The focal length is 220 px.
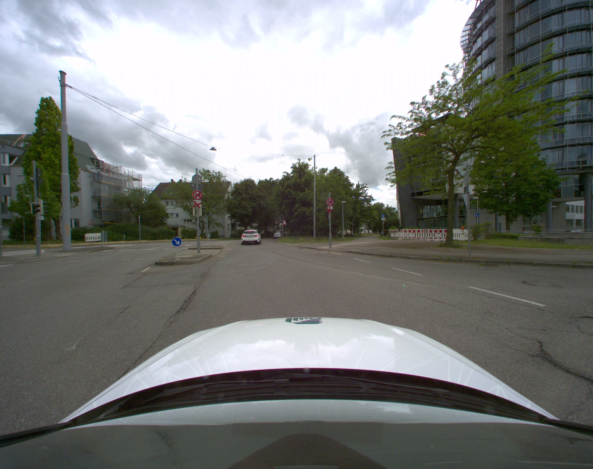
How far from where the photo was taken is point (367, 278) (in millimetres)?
6501

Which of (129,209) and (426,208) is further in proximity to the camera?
(426,208)

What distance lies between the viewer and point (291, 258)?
11304mm

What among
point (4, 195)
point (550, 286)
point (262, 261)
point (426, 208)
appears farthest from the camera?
point (426, 208)

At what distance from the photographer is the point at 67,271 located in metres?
8.48

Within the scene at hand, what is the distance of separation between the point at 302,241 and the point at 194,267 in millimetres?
15231

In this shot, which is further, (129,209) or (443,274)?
(129,209)

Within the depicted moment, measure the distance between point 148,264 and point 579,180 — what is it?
63.9 metres

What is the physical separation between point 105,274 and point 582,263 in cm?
1772

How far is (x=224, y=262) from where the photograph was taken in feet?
34.0

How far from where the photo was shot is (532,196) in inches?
830

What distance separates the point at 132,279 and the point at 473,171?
20.9 meters

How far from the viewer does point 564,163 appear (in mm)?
34849

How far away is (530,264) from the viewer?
29.0ft

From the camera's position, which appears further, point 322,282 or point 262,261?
point 262,261

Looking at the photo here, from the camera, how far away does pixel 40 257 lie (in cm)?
1240

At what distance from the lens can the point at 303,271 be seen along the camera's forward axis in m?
7.79

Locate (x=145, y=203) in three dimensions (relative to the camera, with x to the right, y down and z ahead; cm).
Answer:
(-2314, -434, 3317)

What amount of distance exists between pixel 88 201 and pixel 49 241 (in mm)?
8311

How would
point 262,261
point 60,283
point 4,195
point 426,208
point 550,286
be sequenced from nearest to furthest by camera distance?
point 550,286, point 60,283, point 262,261, point 4,195, point 426,208

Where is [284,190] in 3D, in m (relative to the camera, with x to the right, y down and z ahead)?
(-2.28, -5.97, 31.81)

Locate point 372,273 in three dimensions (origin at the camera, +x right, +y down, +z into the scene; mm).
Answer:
(2408, 1317, 7416)

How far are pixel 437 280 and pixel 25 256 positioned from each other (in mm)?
20997
